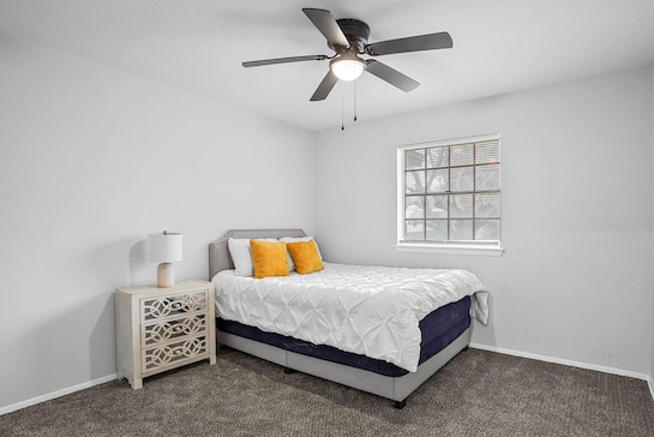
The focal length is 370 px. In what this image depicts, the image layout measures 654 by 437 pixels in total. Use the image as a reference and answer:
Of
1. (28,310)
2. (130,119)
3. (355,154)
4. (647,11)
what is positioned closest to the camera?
(647,11)

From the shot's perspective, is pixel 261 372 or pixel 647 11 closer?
pixel 647 11

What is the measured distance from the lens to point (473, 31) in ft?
8.06

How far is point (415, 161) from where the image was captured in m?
4.27

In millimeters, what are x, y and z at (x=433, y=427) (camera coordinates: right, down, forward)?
(650, 1271, 2185)

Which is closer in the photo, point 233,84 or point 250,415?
point 250,415

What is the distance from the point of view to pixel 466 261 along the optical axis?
3.74 meters

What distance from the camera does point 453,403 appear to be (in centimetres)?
248

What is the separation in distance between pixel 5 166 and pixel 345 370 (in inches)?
107

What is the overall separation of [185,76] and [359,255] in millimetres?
2642

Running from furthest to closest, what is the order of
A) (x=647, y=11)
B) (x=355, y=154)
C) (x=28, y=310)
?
(x=355, y=154) → (x=28, y=310) → (x=647, y=11)

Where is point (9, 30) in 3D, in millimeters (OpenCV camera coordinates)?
(-2076, -1226, 2634)

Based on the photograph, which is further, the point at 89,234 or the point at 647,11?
the point at 89,234

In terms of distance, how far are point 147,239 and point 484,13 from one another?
3.06 m

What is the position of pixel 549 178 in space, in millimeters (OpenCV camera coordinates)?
(2028, -365, 3306)

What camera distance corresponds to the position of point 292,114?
435 cm

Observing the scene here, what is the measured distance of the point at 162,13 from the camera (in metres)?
2.36

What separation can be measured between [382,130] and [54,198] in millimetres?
3190

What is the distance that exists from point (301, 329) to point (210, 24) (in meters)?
2.18

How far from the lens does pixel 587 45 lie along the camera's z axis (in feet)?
8.46

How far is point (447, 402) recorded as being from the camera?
8.19ft

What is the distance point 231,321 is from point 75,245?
4.53 ft

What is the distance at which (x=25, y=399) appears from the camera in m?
2.67
